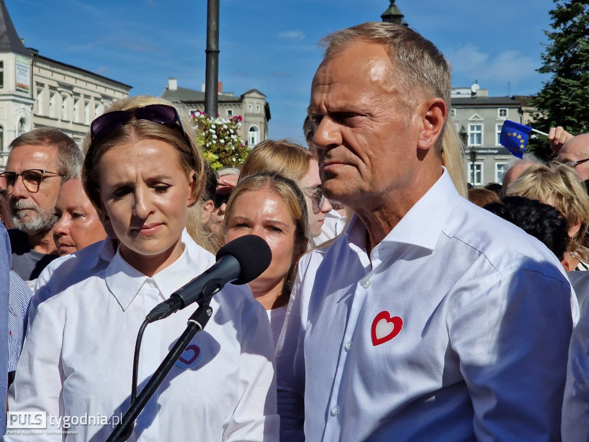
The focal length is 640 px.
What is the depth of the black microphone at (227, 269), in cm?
192.7
